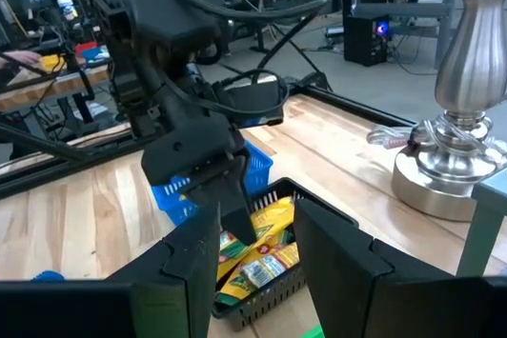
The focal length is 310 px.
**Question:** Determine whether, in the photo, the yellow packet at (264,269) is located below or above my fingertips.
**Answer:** below

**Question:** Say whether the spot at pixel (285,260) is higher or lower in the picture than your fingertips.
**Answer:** lower

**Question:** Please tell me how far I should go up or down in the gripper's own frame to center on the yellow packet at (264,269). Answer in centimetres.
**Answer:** down: 13.5

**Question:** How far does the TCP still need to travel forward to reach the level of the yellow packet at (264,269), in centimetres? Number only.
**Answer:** 13.8

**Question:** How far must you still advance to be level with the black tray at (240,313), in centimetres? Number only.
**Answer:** 10.3

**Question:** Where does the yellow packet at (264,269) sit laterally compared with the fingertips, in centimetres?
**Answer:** right: 1.8

